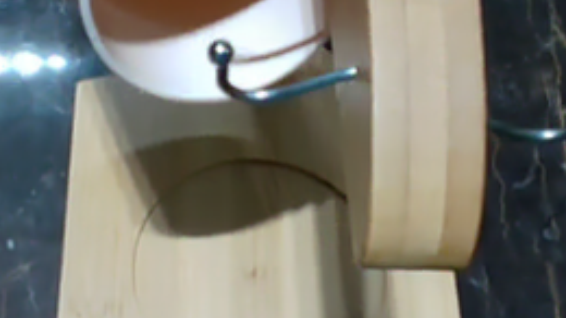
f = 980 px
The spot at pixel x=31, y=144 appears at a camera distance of 39.5 centimetres.
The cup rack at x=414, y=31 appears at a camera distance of 17.7 centimetres.
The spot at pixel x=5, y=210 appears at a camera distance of 38.0 centimetres.
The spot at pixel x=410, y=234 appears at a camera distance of 17.4 centimetres.
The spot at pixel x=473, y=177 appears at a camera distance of 17.4 centimetres.
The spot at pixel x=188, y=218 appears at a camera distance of 38.3 centimetres.
